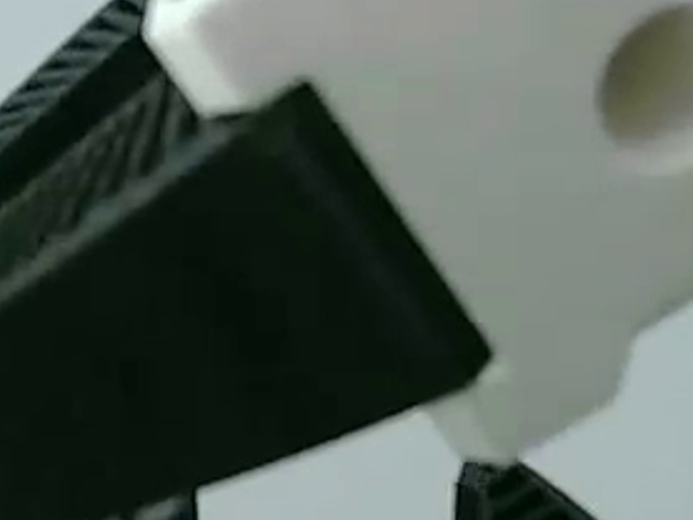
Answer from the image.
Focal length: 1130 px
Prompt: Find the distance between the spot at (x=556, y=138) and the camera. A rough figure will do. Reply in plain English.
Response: The spot at (x=556, y=138) appears at a camera distance of 8cm.

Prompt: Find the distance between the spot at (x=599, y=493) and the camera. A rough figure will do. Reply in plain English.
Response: The spot at (x=599, y=493) appears at a camera distance of 67cm.

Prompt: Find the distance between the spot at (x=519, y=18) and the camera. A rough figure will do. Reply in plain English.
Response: The spot at (x=519, y=18) appears at a camera distance of 7cm.

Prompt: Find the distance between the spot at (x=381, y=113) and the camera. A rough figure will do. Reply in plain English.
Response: The spot at (x=381, y=113) appears at a camera distance of 7cm.

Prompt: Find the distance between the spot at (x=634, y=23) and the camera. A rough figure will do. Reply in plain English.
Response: The spot at (x=634, y=23) appears at a camera distance of 7cm.

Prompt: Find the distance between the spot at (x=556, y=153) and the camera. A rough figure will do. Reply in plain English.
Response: The spot at (x=556, y=153) appears at a camera distance of 8cm.

